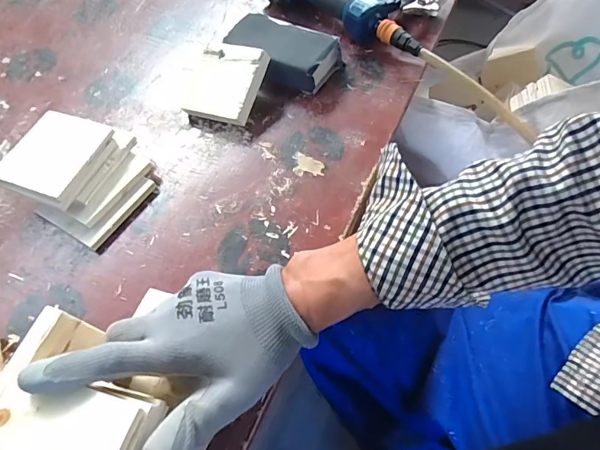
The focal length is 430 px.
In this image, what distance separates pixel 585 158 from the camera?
0.269 metres

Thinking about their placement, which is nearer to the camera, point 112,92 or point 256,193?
point 256,193

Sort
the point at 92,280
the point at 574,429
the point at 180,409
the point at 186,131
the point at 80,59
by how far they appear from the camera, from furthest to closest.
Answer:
the point at 80,59
the point at 186,131
the point at 92,280
the point at 574,429
the point at 180,409

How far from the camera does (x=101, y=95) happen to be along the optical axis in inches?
21.99

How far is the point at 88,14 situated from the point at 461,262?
2.109 feet

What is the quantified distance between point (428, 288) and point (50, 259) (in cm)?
36.9

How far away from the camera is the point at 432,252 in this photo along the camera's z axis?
0.291 meters

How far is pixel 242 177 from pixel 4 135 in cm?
30.8

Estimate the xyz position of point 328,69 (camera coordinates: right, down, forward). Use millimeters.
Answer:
(37, -195, 525)

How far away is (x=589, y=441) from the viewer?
35.6 cm

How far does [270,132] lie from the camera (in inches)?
19.50

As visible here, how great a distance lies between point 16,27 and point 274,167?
479 millimetres

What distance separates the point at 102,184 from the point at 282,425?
693 mm

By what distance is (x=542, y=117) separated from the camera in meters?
0.488

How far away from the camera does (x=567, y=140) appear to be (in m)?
0.274

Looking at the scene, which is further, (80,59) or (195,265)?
(80,59)

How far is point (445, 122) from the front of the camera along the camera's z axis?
51.2cm

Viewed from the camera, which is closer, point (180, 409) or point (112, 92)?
point (180, 409)

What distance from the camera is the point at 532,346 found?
1.460 ft

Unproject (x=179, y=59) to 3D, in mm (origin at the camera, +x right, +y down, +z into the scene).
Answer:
(-160, -224, 580)

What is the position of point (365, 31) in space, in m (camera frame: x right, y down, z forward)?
(0.084, -0.247, 0.529)

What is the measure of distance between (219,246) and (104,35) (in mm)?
391

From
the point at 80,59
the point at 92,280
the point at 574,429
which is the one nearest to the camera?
the point at 574,429
